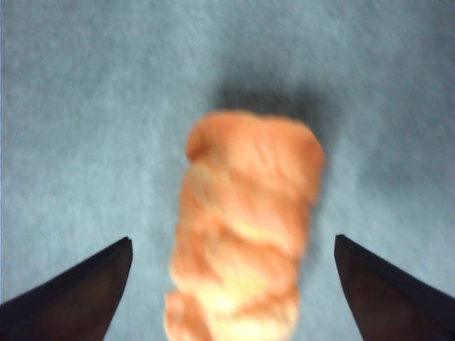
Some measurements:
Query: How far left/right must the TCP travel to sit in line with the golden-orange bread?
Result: 0.003 metres to the right
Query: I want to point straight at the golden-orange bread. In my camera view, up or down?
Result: up
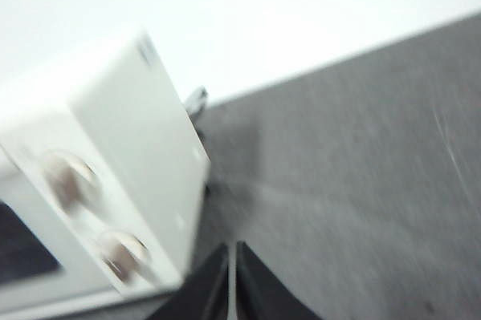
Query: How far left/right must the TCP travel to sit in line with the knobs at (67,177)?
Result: 0.115 metres to the left
